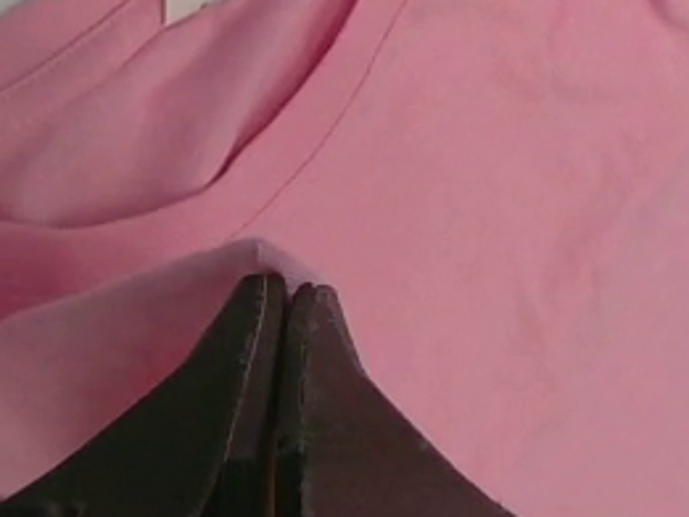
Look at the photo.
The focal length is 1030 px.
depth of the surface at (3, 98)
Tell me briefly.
Seen from the camera, the surface at (3, 98) lies at a depth of 23 cm.

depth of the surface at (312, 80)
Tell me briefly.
Seen from the camera, the surface at (312, 80) lies at a depth of 28 cm.

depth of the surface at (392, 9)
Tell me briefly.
Seen from the camera, the surface at (392, 9) lies at a depth of 29 cm.

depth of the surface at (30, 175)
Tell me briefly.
Seen from the camera, the surface at (30, 175) lies at a depth of 24 cm.

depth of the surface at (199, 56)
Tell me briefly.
Seen from the camera, the surface at (199, 56) lies at a depth of 26 cm.

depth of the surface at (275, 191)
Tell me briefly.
Seen from the camera, the surface at (275, 191) lies at a depth of 28 cm.

